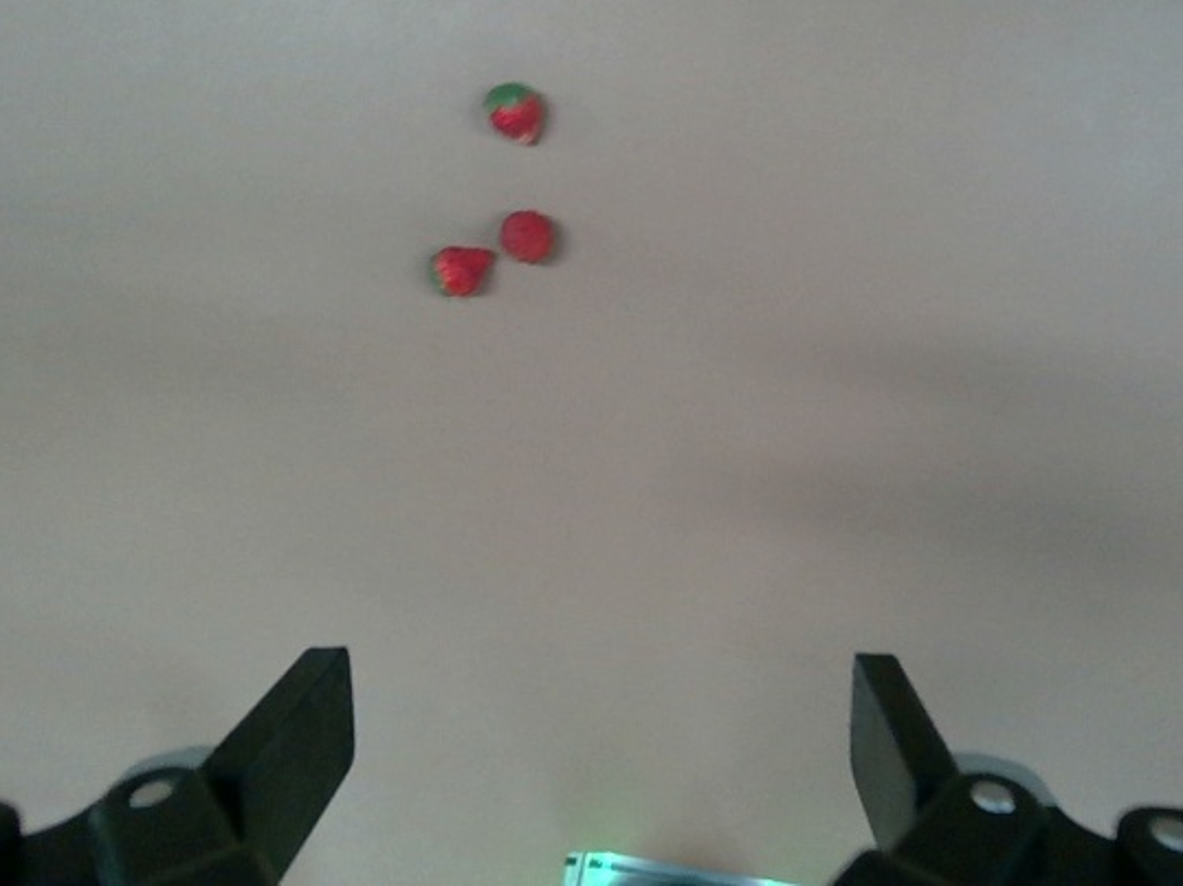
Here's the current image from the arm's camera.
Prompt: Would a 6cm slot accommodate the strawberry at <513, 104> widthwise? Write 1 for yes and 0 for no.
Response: 1

